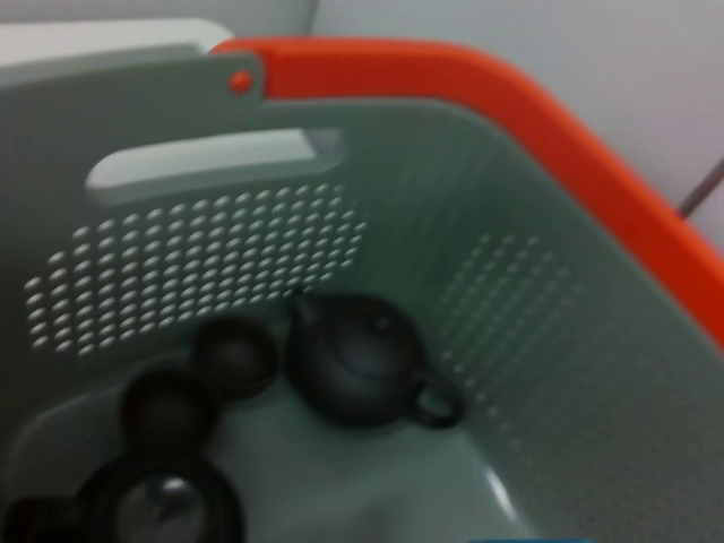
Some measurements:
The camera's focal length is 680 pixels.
**Question:** Please report the distance between the lens and the point at column 240, row 433. Roughly is fine. Don't use digits.
**Answer:** thirty-six centimetres

**Question:** Find the distance between the dark teapot at column 356, row 363 and the point at column 223, row 517. Roughly is fine. Don't use digits.
**Answer:** ten centimetres

**Question:** How far into the scene is the dark teapot at column 356, row 363, counting from the camera? Roughly is fine. Don't use digits.
**Answer:** thirty-seven centimetres

